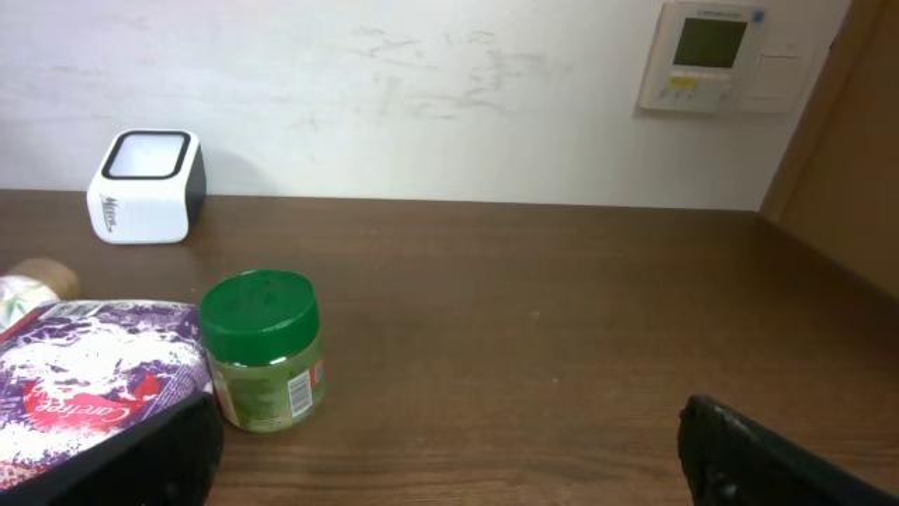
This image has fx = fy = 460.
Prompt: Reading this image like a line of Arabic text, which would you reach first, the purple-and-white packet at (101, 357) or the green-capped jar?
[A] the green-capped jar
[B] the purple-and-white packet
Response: [A] the green-capped jar

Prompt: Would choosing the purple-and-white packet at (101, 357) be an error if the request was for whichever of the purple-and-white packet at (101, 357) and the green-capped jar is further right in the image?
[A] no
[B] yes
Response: [B] yes

